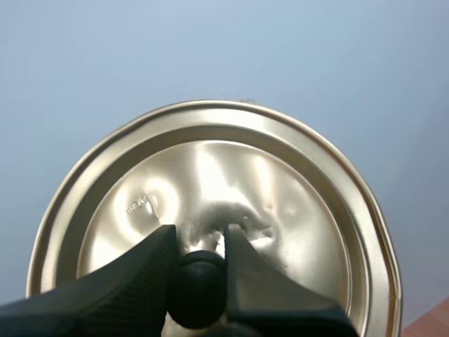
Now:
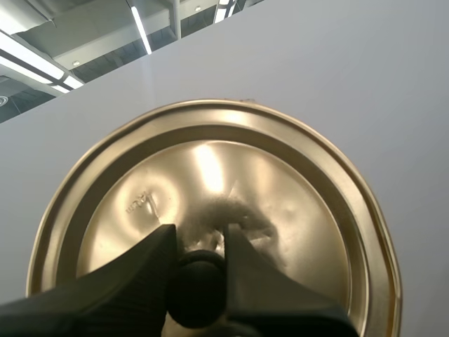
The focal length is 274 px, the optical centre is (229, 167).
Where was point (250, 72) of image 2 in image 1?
out of view
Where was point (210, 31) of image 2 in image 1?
out of view
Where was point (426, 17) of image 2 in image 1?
out of view
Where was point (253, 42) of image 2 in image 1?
out of view
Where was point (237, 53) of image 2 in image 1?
out of view
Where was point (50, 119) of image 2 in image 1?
out of view
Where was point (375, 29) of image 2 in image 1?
out of view
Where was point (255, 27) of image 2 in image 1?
out of view
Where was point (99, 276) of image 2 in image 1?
on the gripper
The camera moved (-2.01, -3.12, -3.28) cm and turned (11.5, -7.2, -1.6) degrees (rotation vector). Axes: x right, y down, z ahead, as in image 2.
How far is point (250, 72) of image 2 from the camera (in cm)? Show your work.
Match in image 1: out of view, so can't triangulate
Estimated depth: about 27.5 cm
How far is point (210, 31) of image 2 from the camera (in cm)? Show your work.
Match in image 1: out of view, so can't triangulate
Estimated depth: about 28.3 cm
